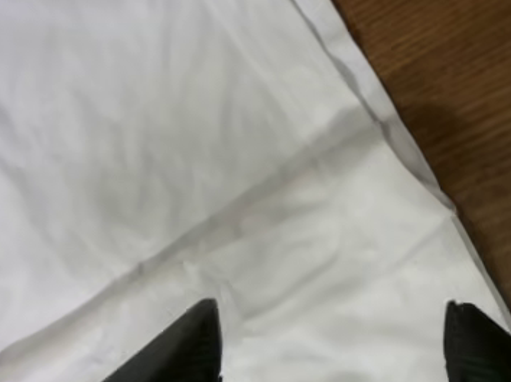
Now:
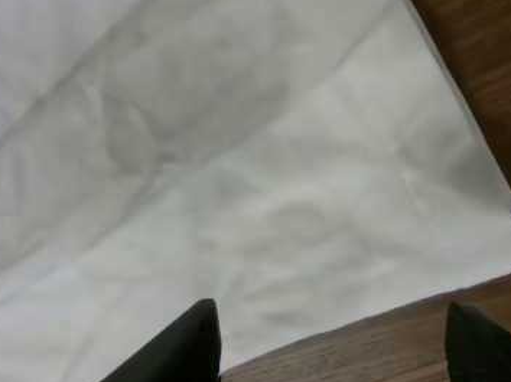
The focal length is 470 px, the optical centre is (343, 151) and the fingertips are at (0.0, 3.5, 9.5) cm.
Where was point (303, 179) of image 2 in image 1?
[360, 350]
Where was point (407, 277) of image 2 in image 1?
out of view
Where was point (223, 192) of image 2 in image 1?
[287, 358]
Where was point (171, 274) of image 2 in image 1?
out of view
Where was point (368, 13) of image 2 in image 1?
[424, 231]
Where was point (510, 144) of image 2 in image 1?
out of view
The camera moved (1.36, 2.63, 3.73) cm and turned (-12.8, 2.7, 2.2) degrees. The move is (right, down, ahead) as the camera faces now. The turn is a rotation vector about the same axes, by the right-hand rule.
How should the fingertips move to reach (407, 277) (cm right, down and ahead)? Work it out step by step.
Match in image 1: out of view, so can't triangulate
Depth ≈ 16.2 cm
Right of the camera = (x - centre x) × depth / focal length = (407 - 343) × 16.2 / 470 = 2.2 cm
Down from the camera = (y - centre y) × depth / focal length = (277 - 151) × 16.2 / 470 = 4.3 cm
From the fingertips = (right, down, depth) - fingertips = (2.2, 4.3, 16.2) - (0.0, 3.5, 9.5) = (2.2, 0.8, 6.7) cm
Between the fingers? no
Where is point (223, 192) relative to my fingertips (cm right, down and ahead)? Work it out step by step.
Match in image 1: (287, 358)
Lens distortion: small
With the camera's turn undone = (287, 358) rotated by (12.8, -2.7, -2.2) degrees = (275, 245)
Disparity in y = 245 - 192 = 53 px
Pixels from centre = 245 - 151 = 94 px
Depth = (focal length × move down - pixels from centre × move ahead) / disparity = (470 × 2.63 - 94 × 3.73) / 53 = (1236.1 - 350.62) / 53 = 885.48 / 53 = 16.7 cm
Right of the camera = (x - centre x) × depth / focal length = (223 - 343) × 16.7 / 470 = -4.3 cm
Down from the camera = (y - centre y) × depth / focal length = (192 - 151) × 16.7 / 470 = 1.5 cm
From the fingertips = (right, down, depth) - fingertips = (-4.3, 1.5, 16.7) - (0.0, 3.5, 9.5) = (-4.3, -2.0, 7.2) cm
Between the fingers? no
